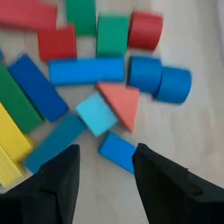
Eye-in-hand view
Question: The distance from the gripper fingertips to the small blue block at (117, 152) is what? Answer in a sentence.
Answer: The gap is 103 millimetres.

